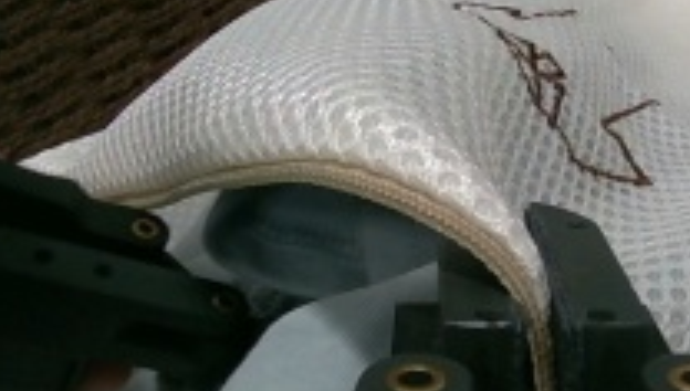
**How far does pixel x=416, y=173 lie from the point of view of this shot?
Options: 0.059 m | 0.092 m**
0.092 m

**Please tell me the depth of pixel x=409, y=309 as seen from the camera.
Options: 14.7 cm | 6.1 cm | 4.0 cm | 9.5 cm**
9.5 cm

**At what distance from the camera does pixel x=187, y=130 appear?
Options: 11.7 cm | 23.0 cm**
11.7 cm

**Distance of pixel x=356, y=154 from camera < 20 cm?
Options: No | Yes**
Yes

